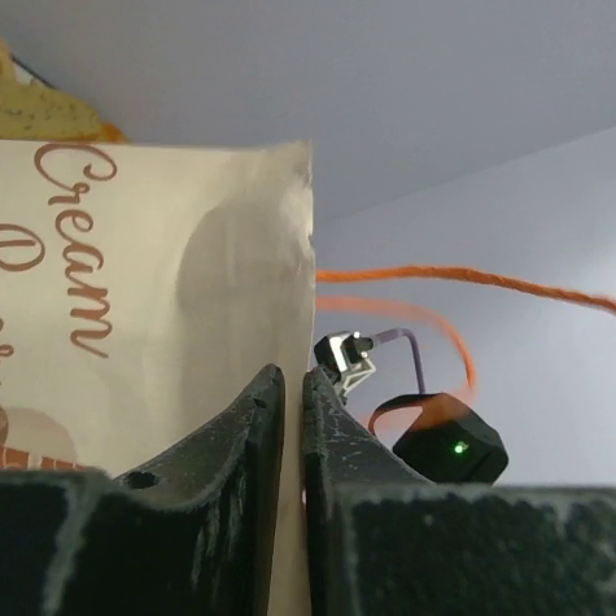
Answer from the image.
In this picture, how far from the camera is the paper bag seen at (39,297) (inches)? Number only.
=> 7.3
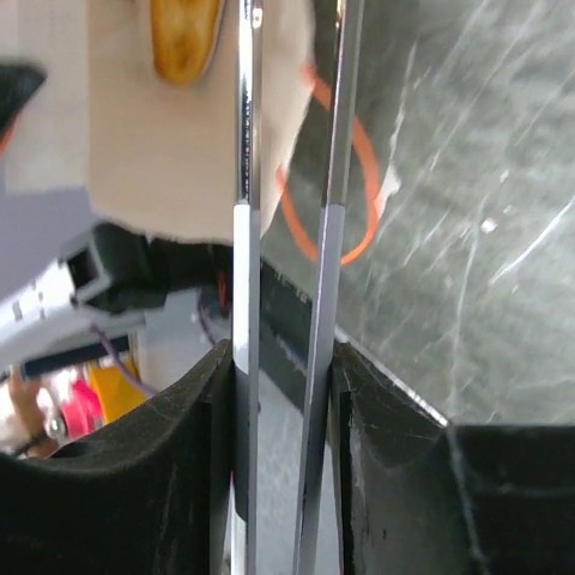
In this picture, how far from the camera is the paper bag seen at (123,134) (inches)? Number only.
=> 13.6
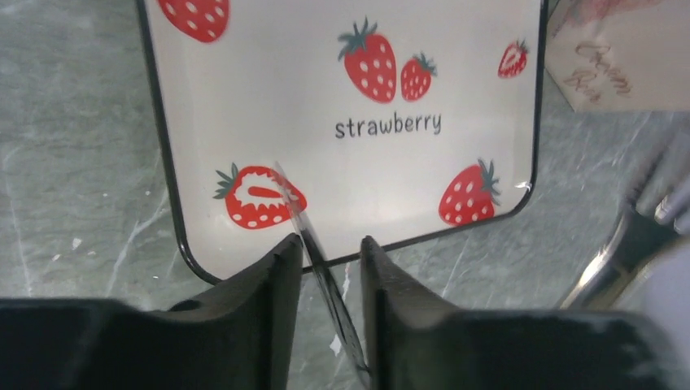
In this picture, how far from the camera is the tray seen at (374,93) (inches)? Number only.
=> 11.2
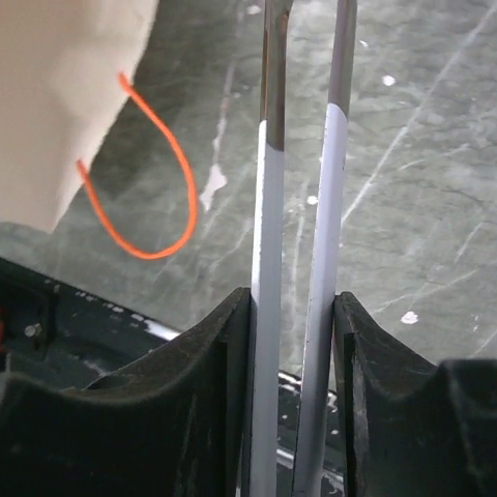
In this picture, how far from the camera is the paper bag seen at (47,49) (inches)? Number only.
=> 13.5
